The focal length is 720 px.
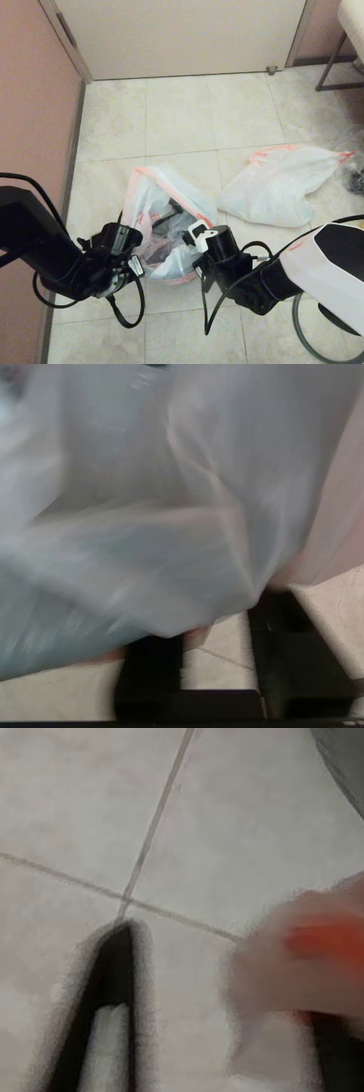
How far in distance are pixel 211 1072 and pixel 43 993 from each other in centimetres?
11.2

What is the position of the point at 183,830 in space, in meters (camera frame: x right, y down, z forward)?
(-0.001, -0.039, 0.366)

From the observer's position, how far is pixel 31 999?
408 mm

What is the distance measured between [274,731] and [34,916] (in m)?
0.156

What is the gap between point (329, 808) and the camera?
36.1cm

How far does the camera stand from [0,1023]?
16.35 inches

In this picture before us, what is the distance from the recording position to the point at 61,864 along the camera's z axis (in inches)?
14.72

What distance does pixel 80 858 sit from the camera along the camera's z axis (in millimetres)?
372

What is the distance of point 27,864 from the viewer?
1.229 feet

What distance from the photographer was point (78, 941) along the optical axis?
1.288 feet

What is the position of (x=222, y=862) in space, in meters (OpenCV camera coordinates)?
(0.019, -0.024, 0.373)

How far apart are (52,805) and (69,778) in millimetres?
16

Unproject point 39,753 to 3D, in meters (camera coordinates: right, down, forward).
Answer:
(-0.070, -0.075, 0.352)

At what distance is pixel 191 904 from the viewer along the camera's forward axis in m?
0.382

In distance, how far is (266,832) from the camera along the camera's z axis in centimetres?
36.6
